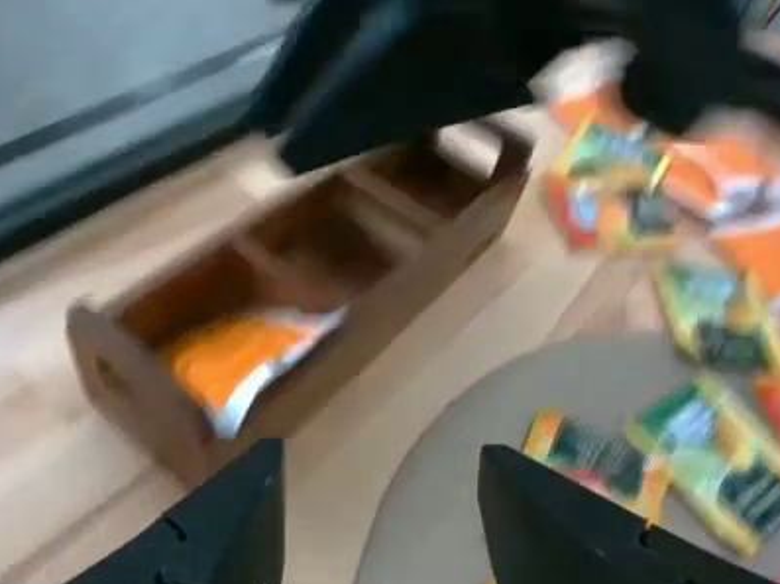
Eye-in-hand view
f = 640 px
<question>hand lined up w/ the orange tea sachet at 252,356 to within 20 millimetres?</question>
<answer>no</answer>
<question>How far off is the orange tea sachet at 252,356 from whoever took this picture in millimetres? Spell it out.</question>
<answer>two hundred fifty-one millimetres</answer>
